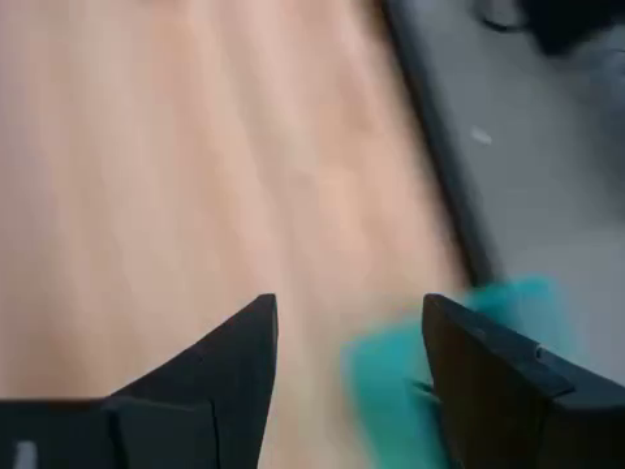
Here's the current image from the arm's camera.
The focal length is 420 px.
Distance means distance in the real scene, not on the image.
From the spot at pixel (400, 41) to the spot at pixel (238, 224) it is 21.6 centimeters.
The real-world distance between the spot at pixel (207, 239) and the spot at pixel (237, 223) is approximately 2.0 centimeters.
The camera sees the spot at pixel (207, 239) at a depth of 23.7 centimeters.
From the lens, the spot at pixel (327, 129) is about 29.3 centimeters away.
